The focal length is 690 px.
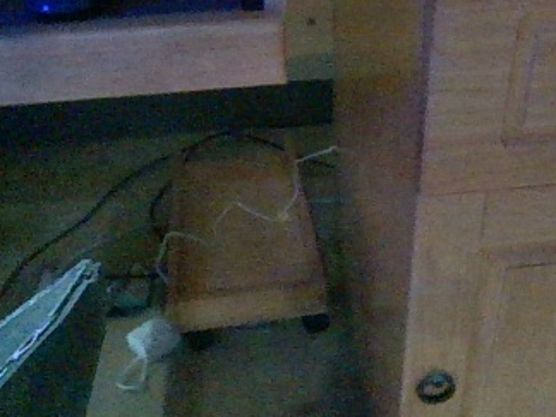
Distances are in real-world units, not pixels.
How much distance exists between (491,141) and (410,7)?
0.402 ft

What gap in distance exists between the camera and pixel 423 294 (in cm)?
62.8

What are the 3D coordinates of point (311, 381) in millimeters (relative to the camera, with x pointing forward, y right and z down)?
(1060, 53, 259)

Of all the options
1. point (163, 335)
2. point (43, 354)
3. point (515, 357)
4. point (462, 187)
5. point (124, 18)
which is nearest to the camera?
point (43, 354)

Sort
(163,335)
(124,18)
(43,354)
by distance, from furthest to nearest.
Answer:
(163,335) → (124,18) → (43,354)

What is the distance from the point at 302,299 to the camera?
1091 mm

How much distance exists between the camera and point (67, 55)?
43.7 cm

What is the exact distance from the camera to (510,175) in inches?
21.51

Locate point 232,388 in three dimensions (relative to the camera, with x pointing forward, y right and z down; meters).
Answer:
(1.058, -0.065, 0.266)

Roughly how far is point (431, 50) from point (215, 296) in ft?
2.351

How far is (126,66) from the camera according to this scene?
444 mm

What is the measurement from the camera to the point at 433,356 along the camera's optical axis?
0.681 meters

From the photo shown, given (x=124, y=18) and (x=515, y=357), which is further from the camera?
(x=515, y=357)

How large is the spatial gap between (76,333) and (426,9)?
1.380 feet

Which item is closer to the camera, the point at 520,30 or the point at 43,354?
the point at 43,354

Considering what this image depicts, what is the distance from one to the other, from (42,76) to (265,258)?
756 millimetres

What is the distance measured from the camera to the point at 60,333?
9.0 cm

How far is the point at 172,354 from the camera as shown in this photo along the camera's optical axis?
3.665ft

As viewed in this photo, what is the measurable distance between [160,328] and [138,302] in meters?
0.089

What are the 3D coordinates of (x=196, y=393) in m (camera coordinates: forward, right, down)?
(1.055, -0.118, 0.271)

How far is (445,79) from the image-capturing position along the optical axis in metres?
0.485

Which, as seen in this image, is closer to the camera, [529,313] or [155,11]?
[155,11]

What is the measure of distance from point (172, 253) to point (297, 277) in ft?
0.739
